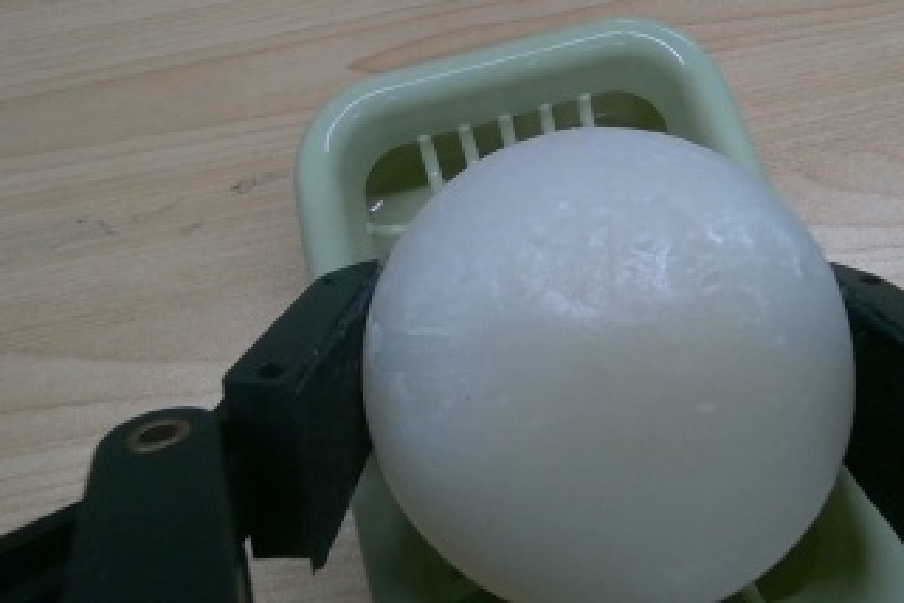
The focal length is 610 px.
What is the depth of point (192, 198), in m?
0.15
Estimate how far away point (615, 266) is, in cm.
6.9
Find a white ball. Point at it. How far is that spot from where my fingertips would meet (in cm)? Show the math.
Where the fingertips would meet: at (585, 300), depth ≈ 11.2 cm
White ball: at (609, 353), depth ≈ 6.8 cm
Forward = object depth - fingertip depth = 6.8 - 11.2 = -4.4 cm
Right of the fingertips ≈ -0.1 cm
Down from the fingertips ≈ 0.3 cm
Total distance = √(forward² + right² + down²) = √((-4.4)² + (-0.1)² + 0.3²) = 4.4 cm
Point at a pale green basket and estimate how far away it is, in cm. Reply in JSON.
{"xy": [609, 74], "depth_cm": 12.5}
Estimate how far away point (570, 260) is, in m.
0.07
